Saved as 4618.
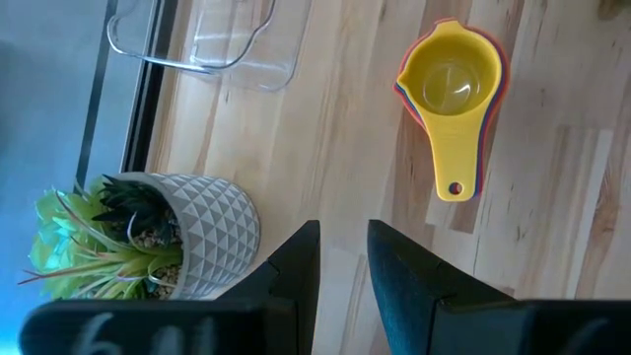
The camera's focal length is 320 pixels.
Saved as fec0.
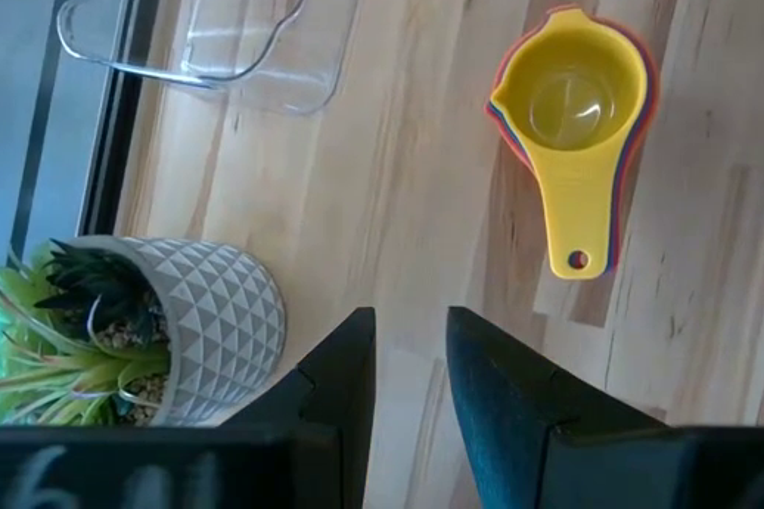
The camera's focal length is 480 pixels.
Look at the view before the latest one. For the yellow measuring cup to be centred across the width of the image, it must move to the left.
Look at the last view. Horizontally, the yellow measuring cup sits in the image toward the right.
